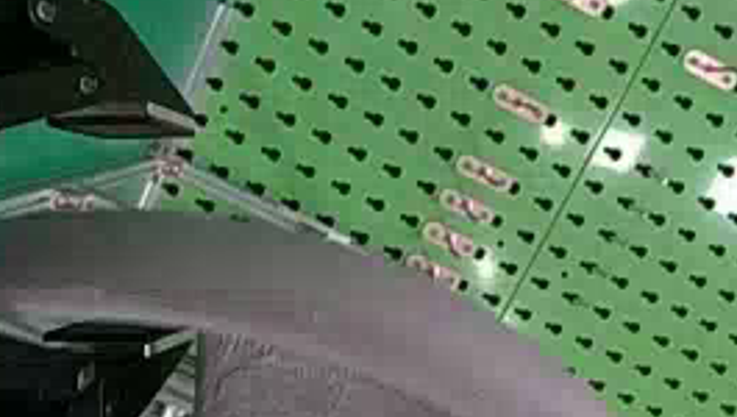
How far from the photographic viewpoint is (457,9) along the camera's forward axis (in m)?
0.74

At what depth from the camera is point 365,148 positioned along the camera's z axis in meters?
0.79

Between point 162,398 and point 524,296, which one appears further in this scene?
point 524,296

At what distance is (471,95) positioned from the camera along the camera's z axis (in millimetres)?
762

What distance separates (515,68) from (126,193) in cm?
50.5

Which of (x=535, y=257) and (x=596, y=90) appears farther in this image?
(x=535, y=257)

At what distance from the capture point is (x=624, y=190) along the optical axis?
769 millimetres

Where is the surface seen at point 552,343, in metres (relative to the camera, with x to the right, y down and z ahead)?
(0.260, 0.191, 0.818)

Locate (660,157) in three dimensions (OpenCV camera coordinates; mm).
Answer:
(388, -69, 757)

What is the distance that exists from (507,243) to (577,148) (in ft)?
0.51

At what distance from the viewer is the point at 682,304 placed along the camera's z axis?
79.3cm

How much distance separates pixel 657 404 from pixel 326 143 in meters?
0.60

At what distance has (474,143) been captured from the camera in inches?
30.43

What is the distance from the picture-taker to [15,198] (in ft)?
1.68

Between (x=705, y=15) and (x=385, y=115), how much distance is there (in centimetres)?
42.5

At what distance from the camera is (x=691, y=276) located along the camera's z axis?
0.79 metres
